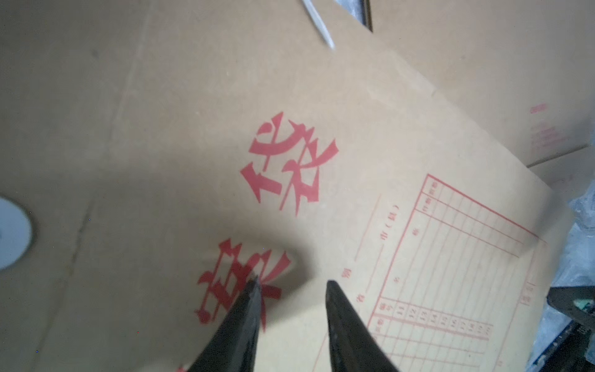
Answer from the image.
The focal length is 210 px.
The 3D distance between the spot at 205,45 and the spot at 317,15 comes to 2.1 inches.
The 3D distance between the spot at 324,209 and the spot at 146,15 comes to 4.1 inches.
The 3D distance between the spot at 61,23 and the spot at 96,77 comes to 0.7 inches.
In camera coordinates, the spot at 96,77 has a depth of 2.9 inches.
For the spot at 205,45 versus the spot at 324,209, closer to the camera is the spot at 205,45.
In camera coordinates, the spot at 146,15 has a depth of 3.0 inches.
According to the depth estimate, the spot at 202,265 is 3.5 inches from the camera.
